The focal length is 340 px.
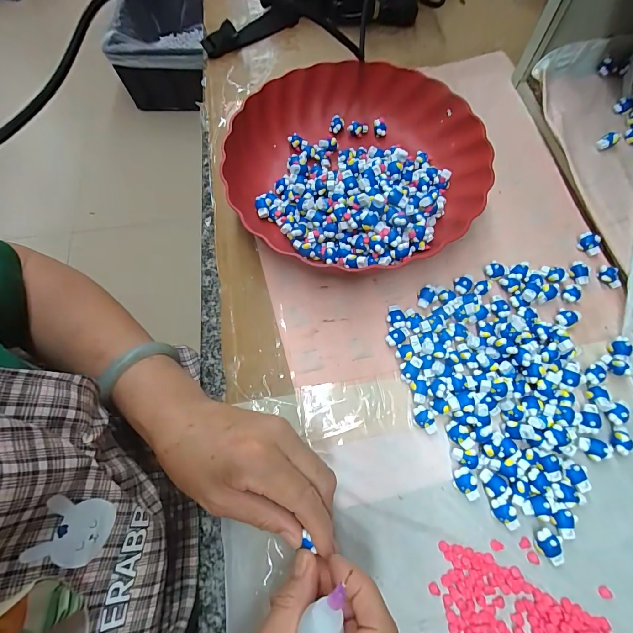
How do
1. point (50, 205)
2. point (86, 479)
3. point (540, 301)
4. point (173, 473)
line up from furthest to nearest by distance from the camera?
1. point (50, 205)
2. point (540, 301)
3. point (173, 473)
4. point (86, 479)

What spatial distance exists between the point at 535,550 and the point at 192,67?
1.772m

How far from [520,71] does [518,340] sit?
13.52 inches

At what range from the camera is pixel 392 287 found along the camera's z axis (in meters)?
0.314

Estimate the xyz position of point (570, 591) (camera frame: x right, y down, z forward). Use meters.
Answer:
(0.170, 0.184, 0.228)

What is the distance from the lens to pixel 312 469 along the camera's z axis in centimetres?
21.2

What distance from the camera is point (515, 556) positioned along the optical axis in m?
0.235

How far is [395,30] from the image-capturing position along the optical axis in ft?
1.543

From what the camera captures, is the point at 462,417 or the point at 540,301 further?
the point at 540,301

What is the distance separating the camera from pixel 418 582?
23.2 cm

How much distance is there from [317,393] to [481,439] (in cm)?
12.7

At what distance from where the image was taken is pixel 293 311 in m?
0.308

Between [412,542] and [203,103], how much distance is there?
0.507 m

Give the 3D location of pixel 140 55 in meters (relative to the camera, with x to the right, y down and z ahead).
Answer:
(-0.710, -1.054, 1.377)

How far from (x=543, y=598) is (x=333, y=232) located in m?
0.306

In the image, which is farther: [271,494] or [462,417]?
[462,417]

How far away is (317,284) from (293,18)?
440 mm

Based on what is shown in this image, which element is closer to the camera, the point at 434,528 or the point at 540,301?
the point at 434,528

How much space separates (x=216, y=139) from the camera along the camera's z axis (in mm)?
397

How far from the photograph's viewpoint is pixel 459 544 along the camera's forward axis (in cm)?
23.9

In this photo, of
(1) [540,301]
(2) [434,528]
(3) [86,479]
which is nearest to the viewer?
(3) [86,479]

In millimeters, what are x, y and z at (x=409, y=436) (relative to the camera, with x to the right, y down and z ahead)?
(73, 94, 267)

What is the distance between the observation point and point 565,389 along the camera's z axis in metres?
0.265
